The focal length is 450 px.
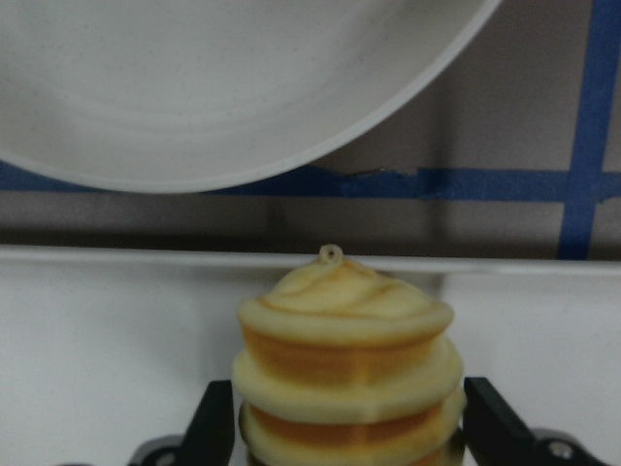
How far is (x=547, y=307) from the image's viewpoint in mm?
147

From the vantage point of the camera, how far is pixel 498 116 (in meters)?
0.134

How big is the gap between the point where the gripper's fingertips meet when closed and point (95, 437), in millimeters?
95

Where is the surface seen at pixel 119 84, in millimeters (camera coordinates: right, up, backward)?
(-57, 42, -131)

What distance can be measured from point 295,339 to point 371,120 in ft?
0.183

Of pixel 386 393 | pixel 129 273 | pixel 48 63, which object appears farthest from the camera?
pixel 129 273

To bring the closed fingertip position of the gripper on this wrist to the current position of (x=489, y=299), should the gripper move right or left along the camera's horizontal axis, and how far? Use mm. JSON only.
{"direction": "right", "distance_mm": 46}

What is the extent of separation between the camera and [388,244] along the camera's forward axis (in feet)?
0.478

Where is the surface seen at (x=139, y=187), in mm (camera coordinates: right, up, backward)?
(-45, 11, -115)

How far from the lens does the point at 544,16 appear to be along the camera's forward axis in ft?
0.415

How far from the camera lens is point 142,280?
15.0cm

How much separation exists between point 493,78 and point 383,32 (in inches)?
1.43

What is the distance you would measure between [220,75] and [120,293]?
8.0 centimetres

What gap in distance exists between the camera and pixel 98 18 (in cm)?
12.7

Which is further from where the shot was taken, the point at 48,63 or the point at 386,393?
the point at 48,63

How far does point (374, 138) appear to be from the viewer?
5.39 inches

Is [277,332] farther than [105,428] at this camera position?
No

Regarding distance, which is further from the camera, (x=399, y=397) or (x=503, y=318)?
(x=503, y=318)

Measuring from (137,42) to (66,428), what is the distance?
0.140 m

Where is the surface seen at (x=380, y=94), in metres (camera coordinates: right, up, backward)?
(0.016, 0.033, -0.110)

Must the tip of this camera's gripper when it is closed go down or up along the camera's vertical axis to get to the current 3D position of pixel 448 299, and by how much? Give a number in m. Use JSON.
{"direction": "up", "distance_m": 0.037}

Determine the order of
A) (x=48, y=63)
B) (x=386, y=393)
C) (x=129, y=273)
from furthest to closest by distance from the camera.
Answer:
(x=129, y=273) → (x=48, y=63) → (x=386, y=393)

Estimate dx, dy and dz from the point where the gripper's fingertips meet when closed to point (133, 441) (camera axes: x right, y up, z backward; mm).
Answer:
(-79, -19, -7)

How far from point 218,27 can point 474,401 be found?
13.5cm

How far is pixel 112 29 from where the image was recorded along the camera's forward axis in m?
0.128

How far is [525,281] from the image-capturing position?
0.145 metres

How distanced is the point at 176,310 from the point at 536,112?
13.1 cm
